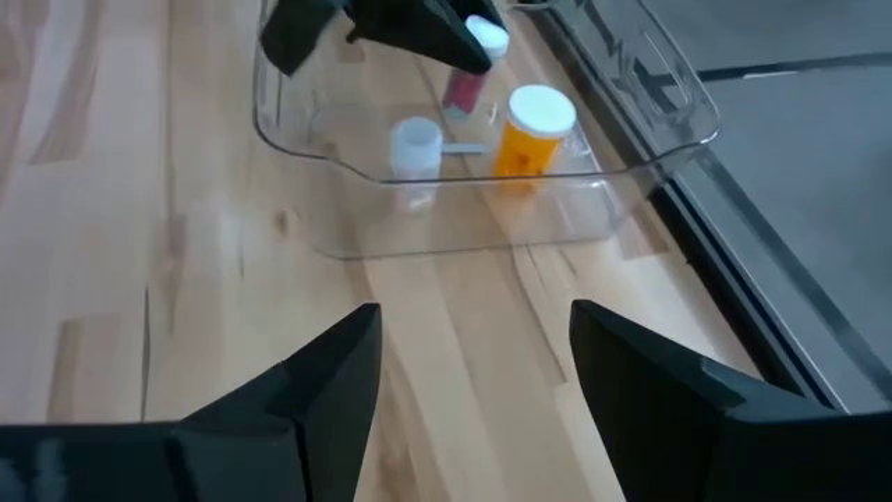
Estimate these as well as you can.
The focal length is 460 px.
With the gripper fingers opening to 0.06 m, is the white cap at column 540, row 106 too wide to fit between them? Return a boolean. false
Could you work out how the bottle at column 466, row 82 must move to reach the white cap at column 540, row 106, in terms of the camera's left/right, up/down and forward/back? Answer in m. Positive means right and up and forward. (0.050, -0.008, 0.021)
